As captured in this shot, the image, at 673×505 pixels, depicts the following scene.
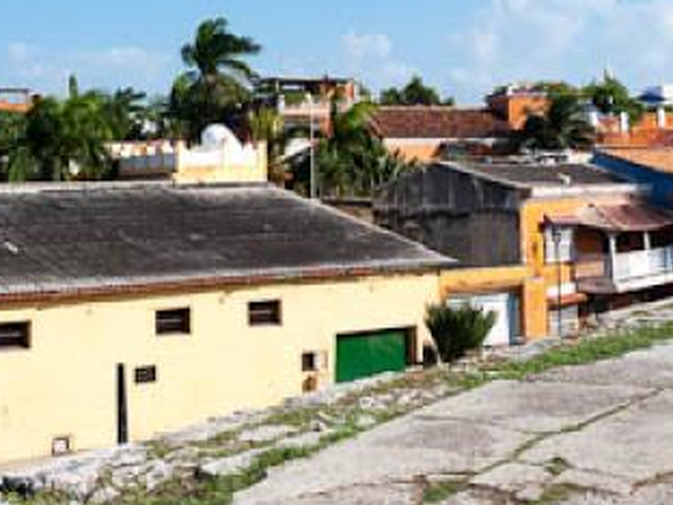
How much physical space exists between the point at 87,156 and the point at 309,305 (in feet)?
54.2

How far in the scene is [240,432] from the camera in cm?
717

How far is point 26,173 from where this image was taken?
35.6 metres

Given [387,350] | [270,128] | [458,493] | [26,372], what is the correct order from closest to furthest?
[458,493] < [26,372] < [387,350] < [270,128]

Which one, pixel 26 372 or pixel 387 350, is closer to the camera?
pixel 26 372

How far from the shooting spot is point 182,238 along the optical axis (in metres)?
21.8

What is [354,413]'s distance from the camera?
24.6 ft

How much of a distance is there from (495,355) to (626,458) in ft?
10.9

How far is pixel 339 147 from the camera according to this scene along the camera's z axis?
4382 centimetres

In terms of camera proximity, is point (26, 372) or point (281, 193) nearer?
point (26, 372)

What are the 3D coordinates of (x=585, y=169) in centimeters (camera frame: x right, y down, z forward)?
(778, -261, 3780)

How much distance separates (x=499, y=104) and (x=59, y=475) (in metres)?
67.4

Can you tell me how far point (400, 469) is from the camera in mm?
6076

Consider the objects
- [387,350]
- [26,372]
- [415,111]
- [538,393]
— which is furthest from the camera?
[415,111]

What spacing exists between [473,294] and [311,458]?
21.7 metres

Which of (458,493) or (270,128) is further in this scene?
(270,128)

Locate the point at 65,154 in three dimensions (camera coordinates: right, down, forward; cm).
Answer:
(-800, -290, 3547)

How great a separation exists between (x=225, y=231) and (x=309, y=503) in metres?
17.1

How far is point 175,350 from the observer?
19803 millimetres

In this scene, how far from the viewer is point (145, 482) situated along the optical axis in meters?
6.21

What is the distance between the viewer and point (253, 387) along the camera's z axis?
2060 centimetres

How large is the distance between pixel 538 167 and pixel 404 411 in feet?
97.4

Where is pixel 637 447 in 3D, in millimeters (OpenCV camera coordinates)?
(1524, 979, 6290)
